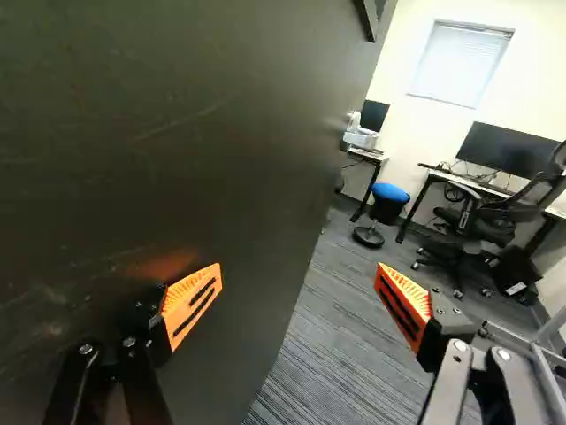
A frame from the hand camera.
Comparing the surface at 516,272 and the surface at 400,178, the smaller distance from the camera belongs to the surface at 516,272.
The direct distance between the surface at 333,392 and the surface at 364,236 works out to 1.47 metres.
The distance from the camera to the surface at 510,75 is 1.87 metres.
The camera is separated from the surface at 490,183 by 2.10 metres.
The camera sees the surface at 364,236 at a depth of 2.13 metres.
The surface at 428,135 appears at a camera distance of 2.34 metres.
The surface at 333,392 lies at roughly 0.91 metres from the camera.
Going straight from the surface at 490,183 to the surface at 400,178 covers 0.86 metres.
